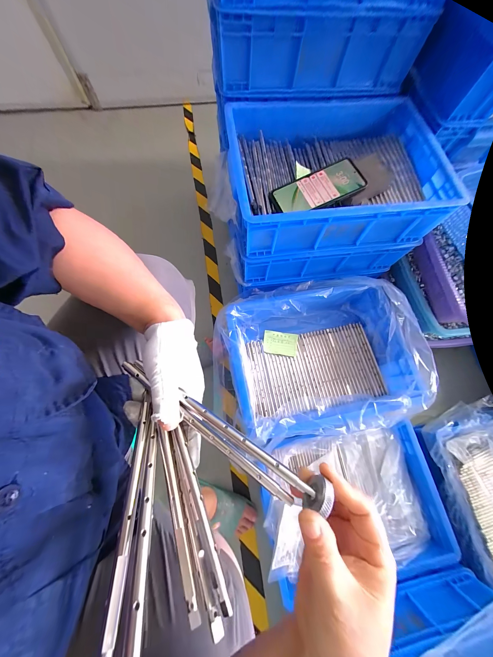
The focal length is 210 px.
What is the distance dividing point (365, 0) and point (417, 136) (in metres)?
0.226

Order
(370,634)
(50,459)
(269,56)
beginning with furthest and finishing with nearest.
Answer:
1. (269,56)
2. (50,459)
3. (370,634)

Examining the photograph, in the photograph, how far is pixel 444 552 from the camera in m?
0.478

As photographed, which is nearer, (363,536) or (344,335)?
(363,536)

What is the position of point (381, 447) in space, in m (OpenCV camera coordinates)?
(0.363, 0.320, 0.573)

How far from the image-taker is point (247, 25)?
36.7 centimetres

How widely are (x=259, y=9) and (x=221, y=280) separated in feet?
1.919

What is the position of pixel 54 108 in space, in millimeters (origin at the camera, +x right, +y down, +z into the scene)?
(-1009, -1153, 1116)

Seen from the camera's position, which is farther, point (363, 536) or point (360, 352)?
point (360, 352)

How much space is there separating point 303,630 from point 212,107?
1.652 m

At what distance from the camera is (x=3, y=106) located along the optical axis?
97.0 cm

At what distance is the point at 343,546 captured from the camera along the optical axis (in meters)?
0.164

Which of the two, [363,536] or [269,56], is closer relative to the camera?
[363,536]

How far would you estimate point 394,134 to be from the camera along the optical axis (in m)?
0.446

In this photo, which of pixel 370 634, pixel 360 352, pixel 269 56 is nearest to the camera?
pixel 370 634

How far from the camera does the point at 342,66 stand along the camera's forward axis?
1.386 feet

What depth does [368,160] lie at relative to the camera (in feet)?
1.275

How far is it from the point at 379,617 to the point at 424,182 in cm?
63.6

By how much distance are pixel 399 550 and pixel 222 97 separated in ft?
3.534

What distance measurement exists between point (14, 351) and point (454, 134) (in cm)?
82.5

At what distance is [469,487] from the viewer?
50.0 cm

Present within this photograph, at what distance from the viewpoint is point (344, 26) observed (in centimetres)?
37.3

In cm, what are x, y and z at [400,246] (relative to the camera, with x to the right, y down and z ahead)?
(34.3, -18.2, 47.3)
